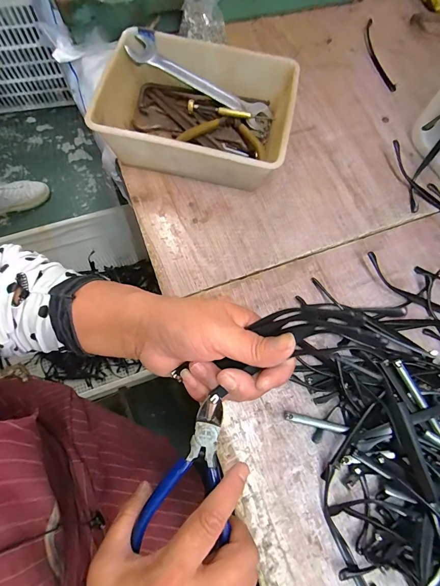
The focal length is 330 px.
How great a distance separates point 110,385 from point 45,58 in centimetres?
116.8

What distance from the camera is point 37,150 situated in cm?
128.0

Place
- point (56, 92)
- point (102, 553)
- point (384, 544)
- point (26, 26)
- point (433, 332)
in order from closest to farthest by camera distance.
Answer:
1. point (102, 553)
2. point (384, 544)
3. point (433, 332)
4. point (26, 26)
5. point (56, 92)

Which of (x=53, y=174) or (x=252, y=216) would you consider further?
(x=53, y=174)

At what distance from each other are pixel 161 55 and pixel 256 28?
0.645 ft

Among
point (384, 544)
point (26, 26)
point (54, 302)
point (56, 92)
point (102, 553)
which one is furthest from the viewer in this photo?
point (56, 92)

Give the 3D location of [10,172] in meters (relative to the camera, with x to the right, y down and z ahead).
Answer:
(-0.772, -0.446, 1.234)

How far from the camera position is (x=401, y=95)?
461 mm

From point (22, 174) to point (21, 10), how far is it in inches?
19.34

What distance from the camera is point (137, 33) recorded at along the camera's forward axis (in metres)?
0.377

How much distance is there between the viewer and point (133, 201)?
386 millimetres

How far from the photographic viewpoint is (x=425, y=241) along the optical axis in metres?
0.385

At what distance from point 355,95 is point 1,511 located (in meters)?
0.565

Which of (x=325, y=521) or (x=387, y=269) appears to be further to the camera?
(x=387, y=269)

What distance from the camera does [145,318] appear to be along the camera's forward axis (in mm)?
229

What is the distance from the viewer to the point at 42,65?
1184 mm

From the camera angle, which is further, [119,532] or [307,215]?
[307,215]

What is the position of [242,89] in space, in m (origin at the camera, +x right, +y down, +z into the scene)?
(0.027, -0.248, 0.409)

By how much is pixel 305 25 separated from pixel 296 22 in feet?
0.050

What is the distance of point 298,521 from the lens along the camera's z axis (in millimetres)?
293

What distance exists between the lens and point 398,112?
0.448 meters

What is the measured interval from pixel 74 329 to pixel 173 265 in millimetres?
139

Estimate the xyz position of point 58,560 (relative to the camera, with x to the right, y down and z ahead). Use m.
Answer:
(-0.115, 0.191, 0.239)
